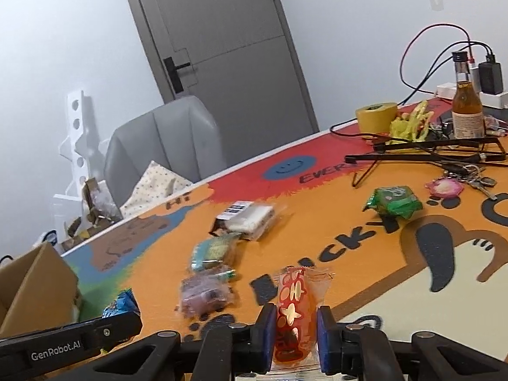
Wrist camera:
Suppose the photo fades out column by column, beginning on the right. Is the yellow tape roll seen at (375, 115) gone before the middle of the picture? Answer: yes
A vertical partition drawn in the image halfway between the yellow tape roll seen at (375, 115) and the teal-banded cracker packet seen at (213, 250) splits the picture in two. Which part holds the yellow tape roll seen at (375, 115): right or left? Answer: right
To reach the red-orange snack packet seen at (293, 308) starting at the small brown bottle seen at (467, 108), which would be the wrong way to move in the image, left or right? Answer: right
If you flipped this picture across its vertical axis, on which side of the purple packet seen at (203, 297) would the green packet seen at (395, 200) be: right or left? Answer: left
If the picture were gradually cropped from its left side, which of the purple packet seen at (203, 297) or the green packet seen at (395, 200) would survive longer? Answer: the green packet
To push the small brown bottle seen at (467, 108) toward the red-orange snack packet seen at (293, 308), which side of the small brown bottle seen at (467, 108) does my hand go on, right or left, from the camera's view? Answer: right
